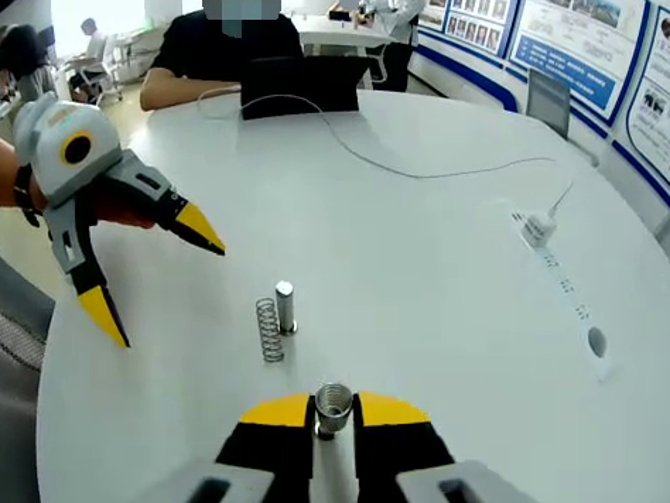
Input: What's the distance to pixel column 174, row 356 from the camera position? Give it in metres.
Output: 0.202
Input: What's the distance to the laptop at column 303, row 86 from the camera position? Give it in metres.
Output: 0.481
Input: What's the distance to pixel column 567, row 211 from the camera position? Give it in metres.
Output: 0.411
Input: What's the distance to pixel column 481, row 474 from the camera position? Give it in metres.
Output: 0.047
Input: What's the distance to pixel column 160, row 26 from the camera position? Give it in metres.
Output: 2.650
